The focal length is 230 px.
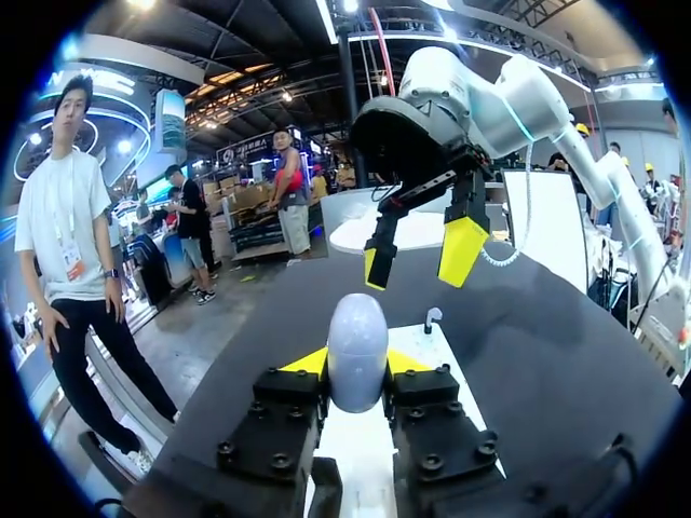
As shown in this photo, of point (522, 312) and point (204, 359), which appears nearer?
point (522, 312)

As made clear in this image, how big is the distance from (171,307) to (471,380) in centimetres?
293.6

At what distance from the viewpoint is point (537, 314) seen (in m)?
0.272

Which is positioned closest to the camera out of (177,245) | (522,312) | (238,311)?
(522,312)

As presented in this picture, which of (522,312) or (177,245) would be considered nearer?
(522,312)

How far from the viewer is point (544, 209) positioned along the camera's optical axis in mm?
1110

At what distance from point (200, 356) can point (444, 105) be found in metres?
1.787

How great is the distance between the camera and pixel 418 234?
861 mm

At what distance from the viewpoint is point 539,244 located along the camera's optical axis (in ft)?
3.925

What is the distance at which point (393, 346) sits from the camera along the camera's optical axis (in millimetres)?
274

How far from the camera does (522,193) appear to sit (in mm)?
1248

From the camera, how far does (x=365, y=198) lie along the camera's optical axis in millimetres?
1353

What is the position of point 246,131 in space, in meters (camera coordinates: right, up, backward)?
(-2.935, 3.585, -4.849)

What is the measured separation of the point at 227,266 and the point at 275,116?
4378mm

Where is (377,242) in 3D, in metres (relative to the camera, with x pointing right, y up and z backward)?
(0.021, 0.021, -0.216)

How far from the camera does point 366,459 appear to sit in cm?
13.5

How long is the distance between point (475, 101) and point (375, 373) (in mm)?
329

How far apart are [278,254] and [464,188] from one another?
10.252 feet

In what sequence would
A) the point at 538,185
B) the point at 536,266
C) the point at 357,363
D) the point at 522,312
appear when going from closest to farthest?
the point at 357,363 → the point at 522,312 → the point at 536,266 → the point at 538,185

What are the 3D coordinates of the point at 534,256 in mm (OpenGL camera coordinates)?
(1269, 55, -1243)

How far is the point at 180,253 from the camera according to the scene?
7.403ft

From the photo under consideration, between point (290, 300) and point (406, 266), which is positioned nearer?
point (290, 300)

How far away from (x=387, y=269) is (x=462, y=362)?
0.149 m
